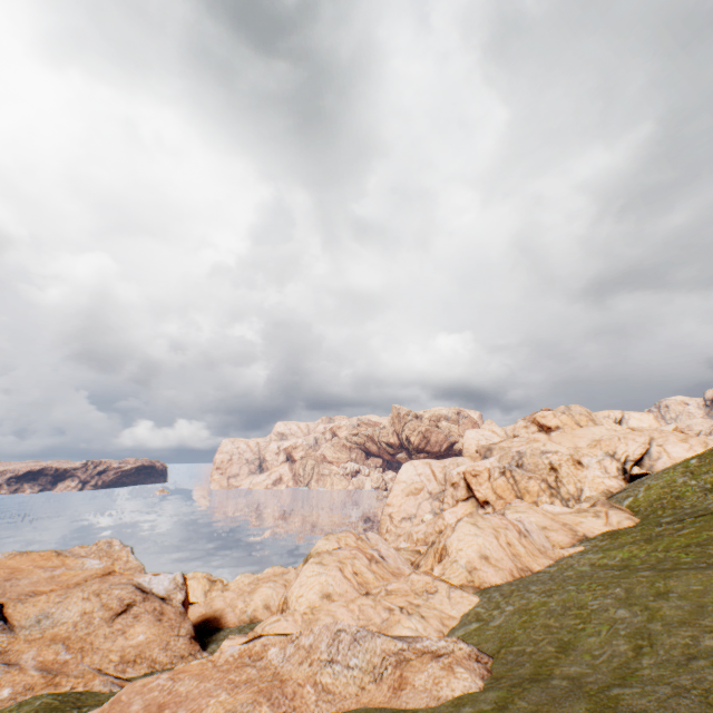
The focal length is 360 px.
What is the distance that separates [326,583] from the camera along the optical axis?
98.0 feet

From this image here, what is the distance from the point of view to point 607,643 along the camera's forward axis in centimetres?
1591

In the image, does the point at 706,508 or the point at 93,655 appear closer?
the point at 93,655

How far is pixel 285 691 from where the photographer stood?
15.0 meters

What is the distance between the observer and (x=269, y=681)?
1582 centimetres

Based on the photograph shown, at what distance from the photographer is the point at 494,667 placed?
16516 mm

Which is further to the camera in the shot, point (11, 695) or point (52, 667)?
point (52, 667)

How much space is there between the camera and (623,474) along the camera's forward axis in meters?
69.8

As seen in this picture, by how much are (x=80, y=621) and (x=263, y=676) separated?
2092 centimetres

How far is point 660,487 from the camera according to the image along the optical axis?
55.4 m

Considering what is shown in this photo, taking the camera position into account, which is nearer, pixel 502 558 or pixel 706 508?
pixel 502 558

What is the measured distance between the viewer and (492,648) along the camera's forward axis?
61.3 ft

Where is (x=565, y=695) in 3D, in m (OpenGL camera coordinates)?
(7.12, -11.56, -12.15)

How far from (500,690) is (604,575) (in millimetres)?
16618

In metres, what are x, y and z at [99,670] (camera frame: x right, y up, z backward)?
(-15.99, -19.53, -22.20)

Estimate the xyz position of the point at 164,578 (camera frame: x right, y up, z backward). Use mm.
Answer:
(-17604, -20359, -32656)

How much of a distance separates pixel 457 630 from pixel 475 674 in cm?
820

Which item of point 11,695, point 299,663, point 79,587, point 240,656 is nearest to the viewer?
point 299,663

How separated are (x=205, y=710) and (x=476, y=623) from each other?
16.2 meters

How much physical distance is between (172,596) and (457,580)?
24937mm

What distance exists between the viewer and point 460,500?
78875mm

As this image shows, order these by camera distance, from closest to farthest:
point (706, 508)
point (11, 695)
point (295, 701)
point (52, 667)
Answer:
point (295, 701)
point (11, 695)
point (52, 667)
point (706, 508)

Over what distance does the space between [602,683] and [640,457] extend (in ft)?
242
